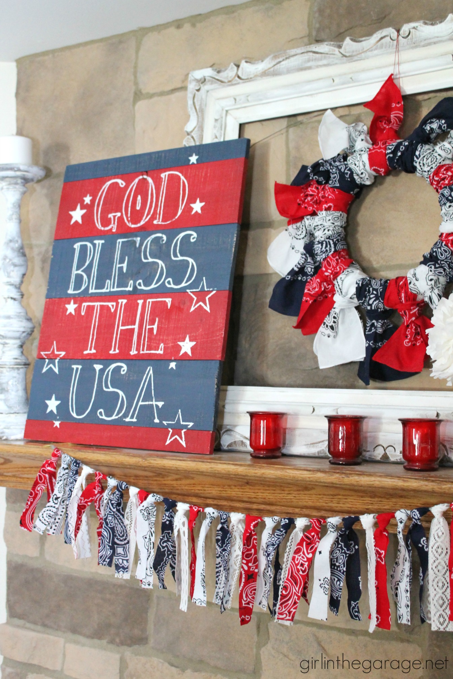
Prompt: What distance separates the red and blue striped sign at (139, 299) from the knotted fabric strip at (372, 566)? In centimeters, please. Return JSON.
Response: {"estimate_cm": 53}

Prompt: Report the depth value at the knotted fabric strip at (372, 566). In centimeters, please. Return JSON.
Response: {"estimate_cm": 120}

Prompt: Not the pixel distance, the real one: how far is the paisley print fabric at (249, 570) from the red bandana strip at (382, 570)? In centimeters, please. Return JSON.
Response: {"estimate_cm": 18}

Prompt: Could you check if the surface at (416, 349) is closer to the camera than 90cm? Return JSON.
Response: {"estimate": false}

